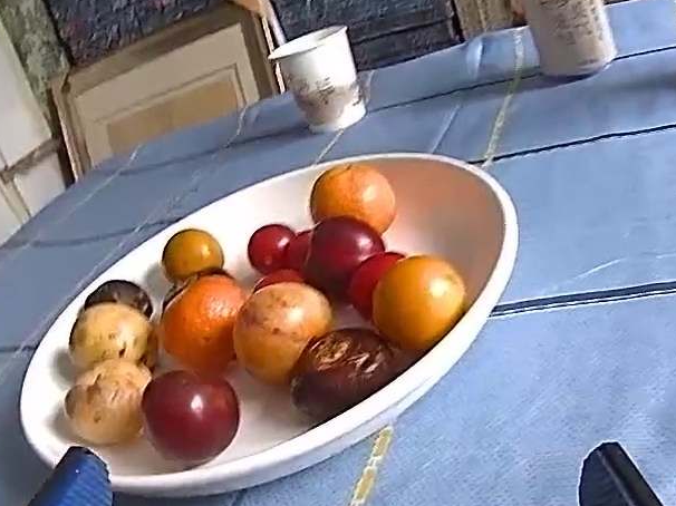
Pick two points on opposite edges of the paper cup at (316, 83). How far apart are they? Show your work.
Real size ~ 6.1 cm
Edges: (291, 92), (355, 71)
Apparent size = sqrt((355 - 291)**2 + (92 - 71)**2) = 67 px
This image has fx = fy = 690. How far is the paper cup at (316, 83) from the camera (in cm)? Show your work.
Depth = focal length * real size / apparent size = 690 * 6.1 / 67 = 62.8 cm
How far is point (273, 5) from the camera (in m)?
1.48
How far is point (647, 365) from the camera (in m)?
0.24
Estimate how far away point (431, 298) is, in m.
0.26
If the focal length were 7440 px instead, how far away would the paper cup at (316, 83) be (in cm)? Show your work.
Depth = focal length * real size / apparent size = 7440 * 6.1 / 67 = 677.4 cm
